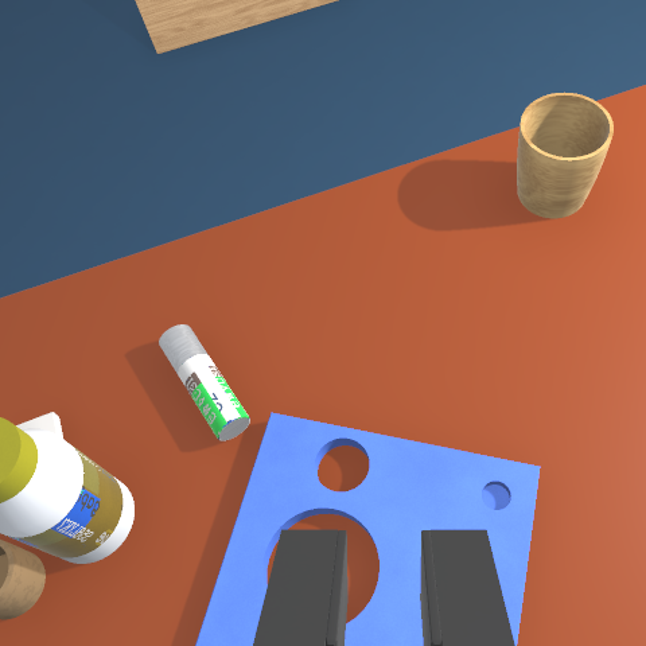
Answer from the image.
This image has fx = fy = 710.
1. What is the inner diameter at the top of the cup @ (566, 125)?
4.4 centimetres
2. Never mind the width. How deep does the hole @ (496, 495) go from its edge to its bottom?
0.6 centimetres
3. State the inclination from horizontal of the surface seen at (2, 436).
0 degrees
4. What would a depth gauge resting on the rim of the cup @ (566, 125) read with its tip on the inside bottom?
5.2 centimetres
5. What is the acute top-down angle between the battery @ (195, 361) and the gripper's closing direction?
55 degrees
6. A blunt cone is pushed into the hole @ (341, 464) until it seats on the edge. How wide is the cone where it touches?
2.6 centimetres
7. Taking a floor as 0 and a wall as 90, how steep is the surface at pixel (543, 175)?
87 degrees
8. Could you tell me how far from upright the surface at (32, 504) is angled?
23 degrees
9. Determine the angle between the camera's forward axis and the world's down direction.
30 degrees
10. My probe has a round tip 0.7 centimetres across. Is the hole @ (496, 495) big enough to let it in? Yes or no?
Yes
